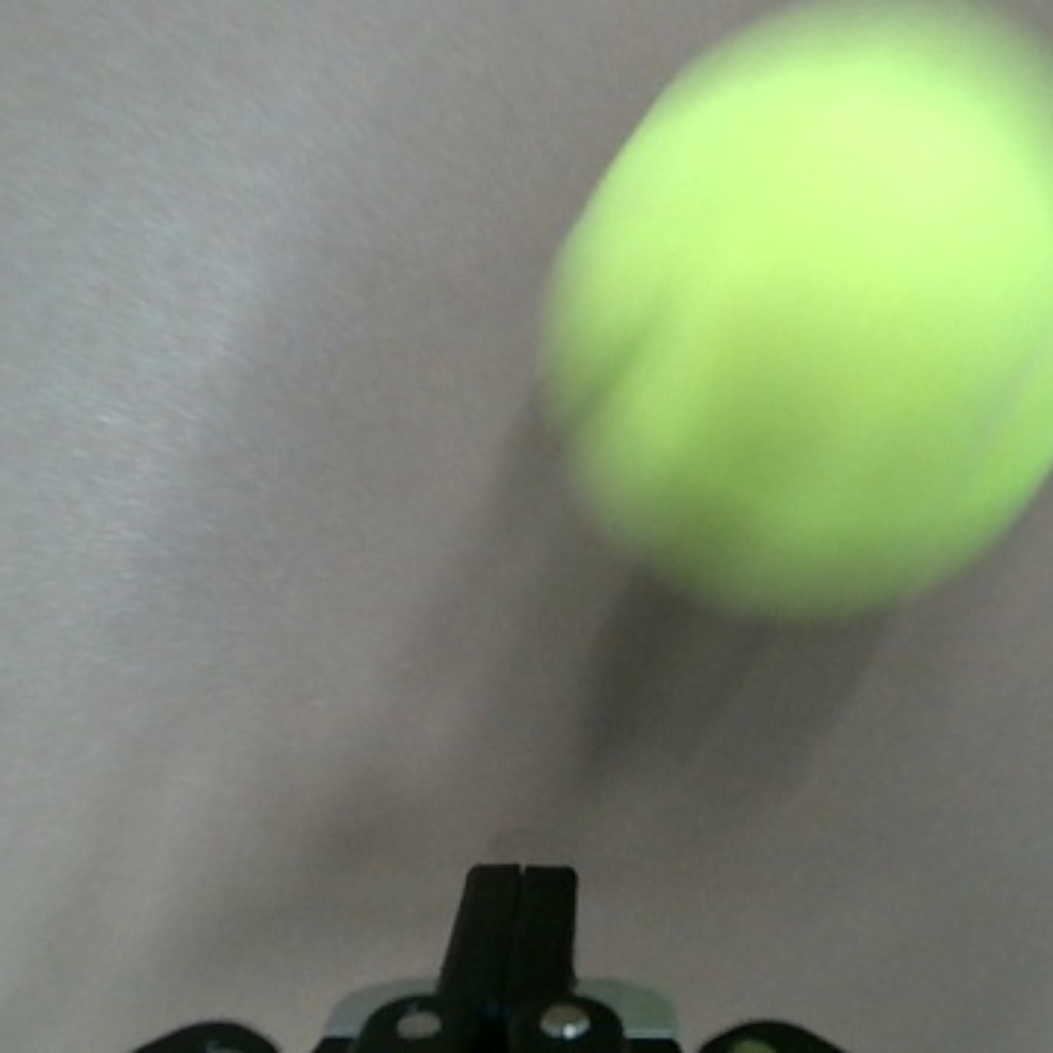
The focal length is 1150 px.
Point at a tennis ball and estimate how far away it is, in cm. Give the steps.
Location: (848, 287)
Edge pixels: (669, 576), (1015, 23)
Apparent span = √((1015 - 669)² + (576 - 23)²) = 652 px
True span ≈ 10.8 cm
Depth = focal length × true span / apparent span = 1150 × 10.8 / 652 = 19.0 cm
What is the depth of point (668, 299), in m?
0.183
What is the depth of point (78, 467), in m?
0.186
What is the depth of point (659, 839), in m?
0.201
